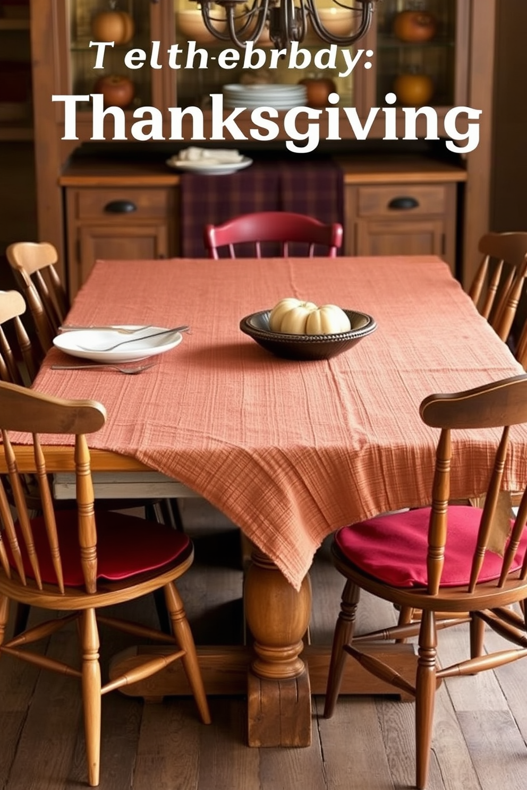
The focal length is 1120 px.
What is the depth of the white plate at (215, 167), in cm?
455.1
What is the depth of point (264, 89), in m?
4.59
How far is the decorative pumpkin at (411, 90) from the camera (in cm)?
459.4
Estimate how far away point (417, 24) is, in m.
4.56
